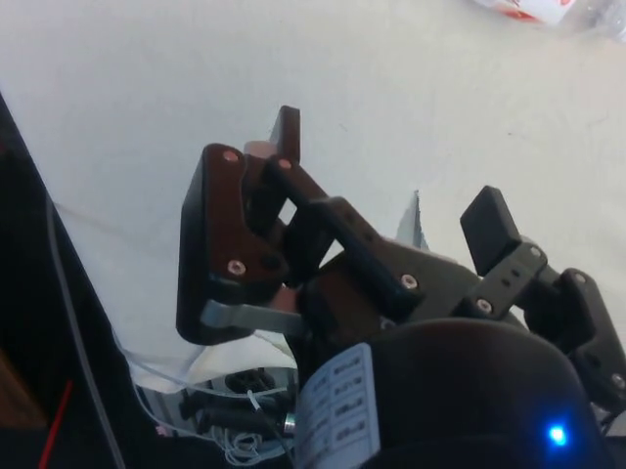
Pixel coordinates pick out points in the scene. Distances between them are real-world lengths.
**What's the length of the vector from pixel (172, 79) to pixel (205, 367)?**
My estimate is 0.427 m.

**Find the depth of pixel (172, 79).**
Its depth is about 0.522 m.

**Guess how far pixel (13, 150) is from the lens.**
I'd estimate 1.335 m.

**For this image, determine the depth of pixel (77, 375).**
Close to 1.100 m.

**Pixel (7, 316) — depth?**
It's about 1.110 m away.

